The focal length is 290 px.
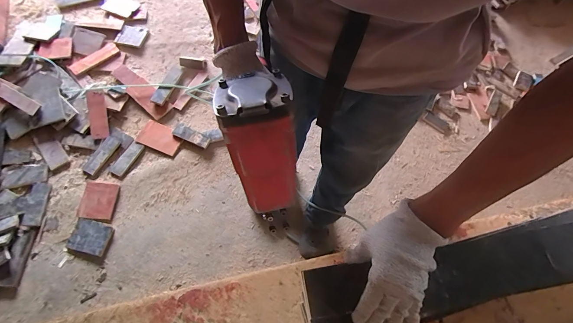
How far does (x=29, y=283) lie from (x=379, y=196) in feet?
4.770

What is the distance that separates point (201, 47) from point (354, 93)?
1483 millimetres

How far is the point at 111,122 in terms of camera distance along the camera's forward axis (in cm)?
142.9

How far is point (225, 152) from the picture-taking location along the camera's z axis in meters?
1.387

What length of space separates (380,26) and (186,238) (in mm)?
1106

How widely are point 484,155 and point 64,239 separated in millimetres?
1432

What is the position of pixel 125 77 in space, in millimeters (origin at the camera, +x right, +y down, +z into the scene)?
(-864, -446, 1551)

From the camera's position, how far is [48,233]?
46.09 inches

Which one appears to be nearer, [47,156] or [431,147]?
[47,156]

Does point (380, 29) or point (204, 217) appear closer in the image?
point (380, 29)

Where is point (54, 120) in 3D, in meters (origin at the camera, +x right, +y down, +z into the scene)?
(-1.110, -0.196, 1.386)

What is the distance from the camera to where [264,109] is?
0.831 feet

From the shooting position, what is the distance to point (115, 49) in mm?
1632

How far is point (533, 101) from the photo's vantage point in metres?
0.311

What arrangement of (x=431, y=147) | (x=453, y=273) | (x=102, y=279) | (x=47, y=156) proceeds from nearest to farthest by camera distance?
(x=453, y=273), (x=102, y=279), (x=47, y=156), (x=431, y=147)

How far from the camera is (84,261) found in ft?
3.767

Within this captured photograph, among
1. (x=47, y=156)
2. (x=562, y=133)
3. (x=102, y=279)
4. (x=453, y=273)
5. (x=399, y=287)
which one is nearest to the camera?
(x=562, y=133)

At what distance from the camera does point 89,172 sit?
1310 millimetres

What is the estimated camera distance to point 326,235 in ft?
3.941

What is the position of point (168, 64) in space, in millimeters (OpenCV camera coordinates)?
(-659, -543, 1617)

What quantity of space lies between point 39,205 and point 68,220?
0.138m

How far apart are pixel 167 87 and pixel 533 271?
1566mm

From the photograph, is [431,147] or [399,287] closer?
[399,287]
